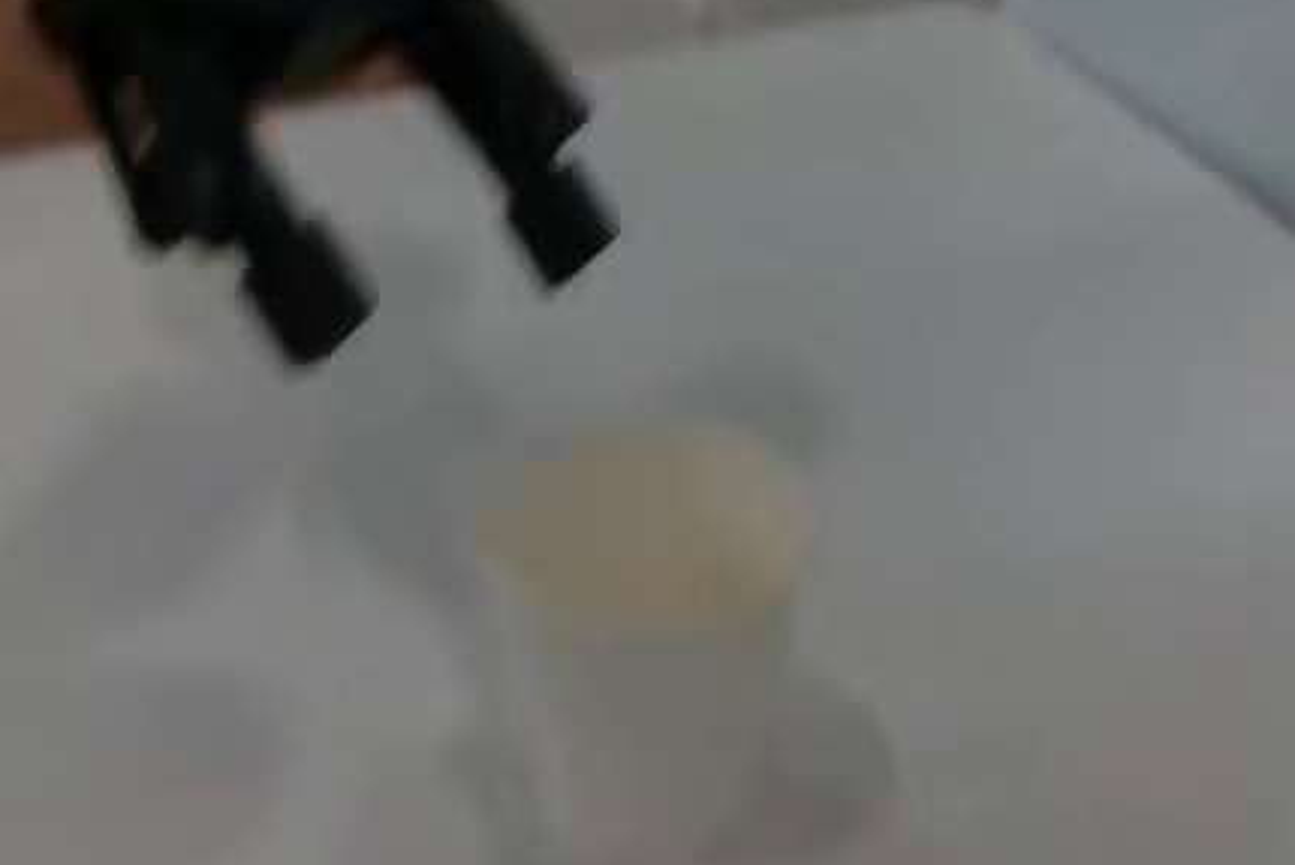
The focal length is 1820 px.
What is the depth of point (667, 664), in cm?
35.2
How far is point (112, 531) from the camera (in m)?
0.481
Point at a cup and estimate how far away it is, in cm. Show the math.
Pixel: (645, 556)
Edge pixels: (631, 431), (696, 854)
Apparent size = √((696 - 631)² + (854 - 431)²) = 428 px
Physical size ≈ 9.4 cm
Depth = focal length · physical size / apparent size = 1820 · 9.4 / 428 = 40.0 cm
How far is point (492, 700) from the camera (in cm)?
43.5
